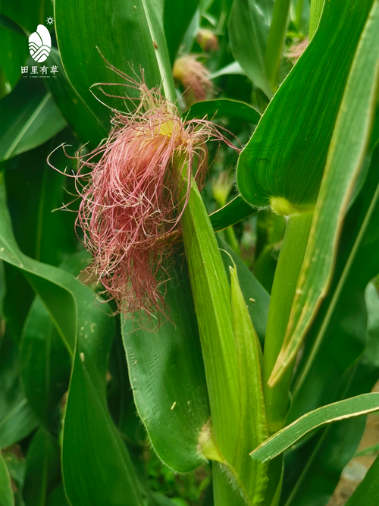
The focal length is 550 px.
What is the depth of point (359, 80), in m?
0.21
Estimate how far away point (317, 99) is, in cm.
26.8
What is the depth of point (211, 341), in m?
0.32
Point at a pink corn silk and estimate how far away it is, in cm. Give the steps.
Location: (141, 197)
Opposite edges: (118, 311), (159, 92)
Size in pixels = √((159 − 118)² + (311 − 92)²) = 223 px
True size ≈ 13.0 cm
Depth = focal length × true size ÷ size in pixels = 550 × 13.0 ÷ 223 = 32.1 cm
